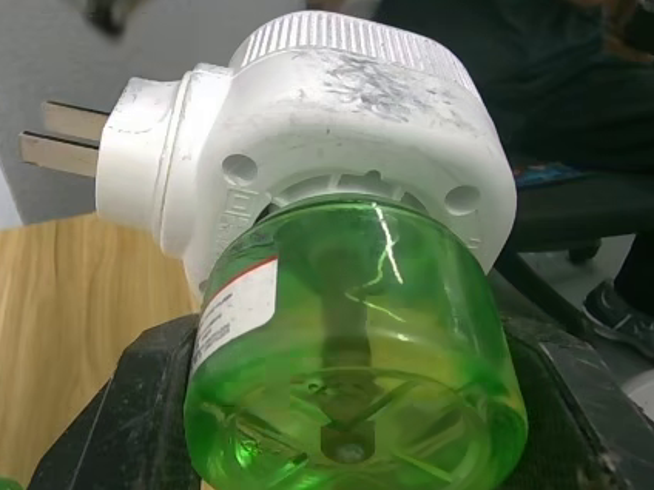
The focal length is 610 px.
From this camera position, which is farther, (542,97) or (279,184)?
(542,97)

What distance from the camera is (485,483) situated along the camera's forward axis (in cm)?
7.4

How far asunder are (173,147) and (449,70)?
0.054 metres

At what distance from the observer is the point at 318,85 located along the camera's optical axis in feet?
0.285

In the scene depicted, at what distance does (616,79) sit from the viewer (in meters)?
0.918

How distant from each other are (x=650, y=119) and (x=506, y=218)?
93.5cm

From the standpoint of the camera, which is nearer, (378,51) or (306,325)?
(306,325)

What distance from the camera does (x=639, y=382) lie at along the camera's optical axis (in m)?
0.368

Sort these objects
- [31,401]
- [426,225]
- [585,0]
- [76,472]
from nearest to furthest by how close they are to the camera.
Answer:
[76,472], [426,225], [31,401], [585,0]

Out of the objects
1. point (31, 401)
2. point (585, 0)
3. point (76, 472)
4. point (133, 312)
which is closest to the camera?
point (76, 472)

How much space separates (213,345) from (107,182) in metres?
0.040

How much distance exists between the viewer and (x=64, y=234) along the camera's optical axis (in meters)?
0.530

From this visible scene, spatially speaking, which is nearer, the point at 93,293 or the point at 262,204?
the point at 262,204

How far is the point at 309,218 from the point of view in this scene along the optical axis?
0.079m

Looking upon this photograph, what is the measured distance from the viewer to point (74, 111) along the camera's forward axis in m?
0.107

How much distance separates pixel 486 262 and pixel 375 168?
0.026 meters

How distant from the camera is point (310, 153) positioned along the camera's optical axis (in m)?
0.086

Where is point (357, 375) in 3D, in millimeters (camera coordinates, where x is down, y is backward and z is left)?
(14, -64, -3)

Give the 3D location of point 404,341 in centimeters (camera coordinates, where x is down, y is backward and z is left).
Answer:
(1.0, -6.3, -0.8)

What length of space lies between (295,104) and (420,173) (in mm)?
20

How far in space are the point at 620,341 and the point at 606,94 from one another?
1.393 feet

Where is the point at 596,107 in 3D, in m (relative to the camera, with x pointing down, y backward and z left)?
(-0.197, -0.917, -0.384)

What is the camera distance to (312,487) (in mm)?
75
